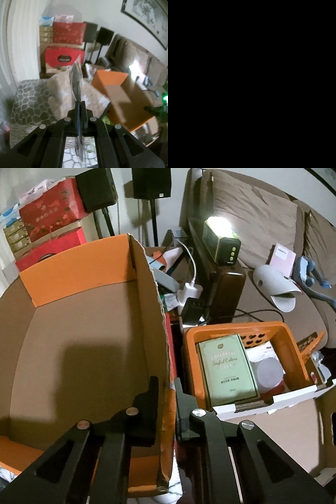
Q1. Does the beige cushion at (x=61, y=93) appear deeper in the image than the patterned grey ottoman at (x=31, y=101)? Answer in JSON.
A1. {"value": false}

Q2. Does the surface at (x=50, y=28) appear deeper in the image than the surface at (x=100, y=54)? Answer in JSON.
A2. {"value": false}

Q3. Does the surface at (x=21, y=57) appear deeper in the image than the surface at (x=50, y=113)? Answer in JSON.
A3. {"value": true}

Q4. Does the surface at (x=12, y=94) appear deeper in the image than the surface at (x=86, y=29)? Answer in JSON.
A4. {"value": false}

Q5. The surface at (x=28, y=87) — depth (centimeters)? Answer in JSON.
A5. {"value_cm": 31}

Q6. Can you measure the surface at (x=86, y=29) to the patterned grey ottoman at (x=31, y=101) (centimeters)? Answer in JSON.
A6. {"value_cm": 73}

